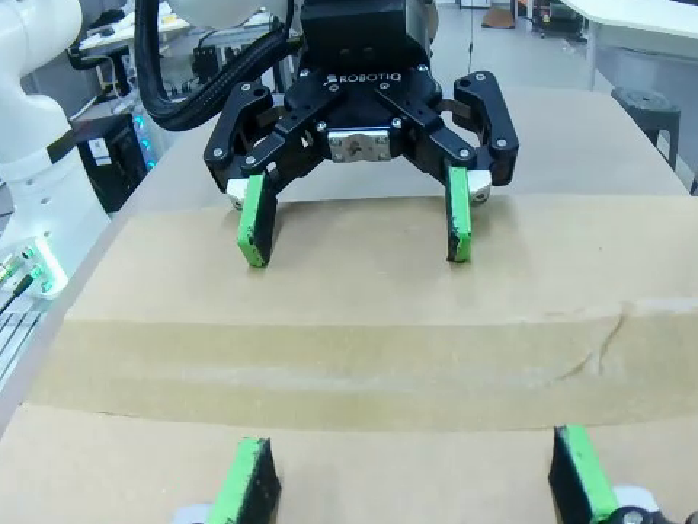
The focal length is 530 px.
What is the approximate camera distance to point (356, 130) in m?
0.252

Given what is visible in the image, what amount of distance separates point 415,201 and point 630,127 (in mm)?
464

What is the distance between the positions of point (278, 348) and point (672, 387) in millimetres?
150

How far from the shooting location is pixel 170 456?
0.166m

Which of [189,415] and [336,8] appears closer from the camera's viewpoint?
[189,415]

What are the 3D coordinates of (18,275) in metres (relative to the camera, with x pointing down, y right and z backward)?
(0.012, -0.452, -0.619)

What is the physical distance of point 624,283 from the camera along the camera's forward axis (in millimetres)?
204

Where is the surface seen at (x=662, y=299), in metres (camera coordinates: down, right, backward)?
(0.014, 0.132, -0.194)

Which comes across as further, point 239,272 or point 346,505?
point 239,272

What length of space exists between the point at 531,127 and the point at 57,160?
0.576 m

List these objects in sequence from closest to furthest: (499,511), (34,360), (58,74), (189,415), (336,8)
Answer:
(499,511) → (189,415) → (336,8) → (34,360) → (58,74)

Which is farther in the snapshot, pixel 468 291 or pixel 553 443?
pixel 468 291

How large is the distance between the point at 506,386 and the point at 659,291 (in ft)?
0.286

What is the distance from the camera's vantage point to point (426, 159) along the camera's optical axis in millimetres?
254

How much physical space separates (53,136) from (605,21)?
4.144 feet

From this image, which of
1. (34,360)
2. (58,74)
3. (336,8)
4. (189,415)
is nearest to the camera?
(189,415)

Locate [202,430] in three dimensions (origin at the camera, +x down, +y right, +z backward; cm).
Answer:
(5.8, -5.2, -17.3)

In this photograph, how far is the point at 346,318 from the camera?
209 millimetres

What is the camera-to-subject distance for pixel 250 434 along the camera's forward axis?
0.558ft

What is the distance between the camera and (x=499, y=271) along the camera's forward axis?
0.220 metres

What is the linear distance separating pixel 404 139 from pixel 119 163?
6.204 ft

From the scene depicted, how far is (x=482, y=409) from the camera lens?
167 millimetres

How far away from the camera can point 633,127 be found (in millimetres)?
581
